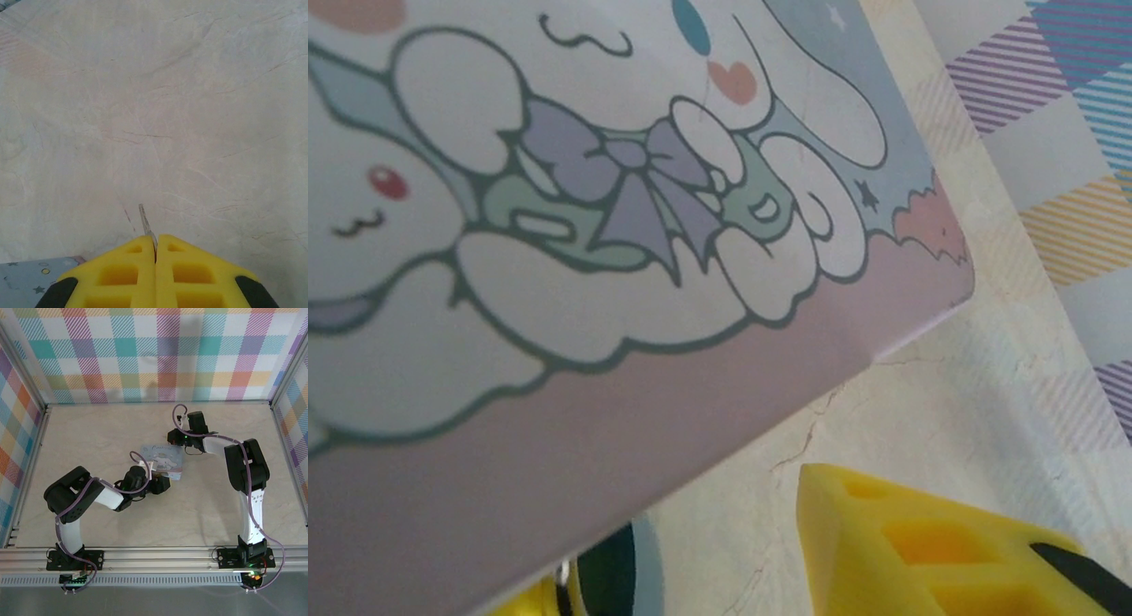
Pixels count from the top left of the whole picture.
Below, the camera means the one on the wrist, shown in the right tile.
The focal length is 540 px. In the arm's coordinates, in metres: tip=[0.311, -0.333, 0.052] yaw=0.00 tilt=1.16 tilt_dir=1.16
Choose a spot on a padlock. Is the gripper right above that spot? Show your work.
Padlock: pixel (611, 576)
Going straight down, the gripper lands at: (588, 514)
Error right in the picture ≈ -0.001 m
Error up in the picture ≈ -0.012 m
Picture right, in the arm's axes = (cos(yaw), sin(yaw)) = (cos(0.00), sin(0.00)) = (1.000, 0.000)
Picture up, in the arm's axes = (-sin(yaw), cos(yaw)) = (0.000, 1.000)
Move = error right × picture right + error up × picture up = -0.001 × (1.000, 0.000) + (-0.012) × (0.000, 1.000) = (-0.001, -0.012) m
Goal = tip + move = (0.311, -0.333) + (-0.001, -0.012) = (0.310, -0.345) m
Length of the move = √((-0.001)² + (-0.012)²) = 0.012 m
Lined up (within 0.02 m)? 0.012 < 0.02, so yes
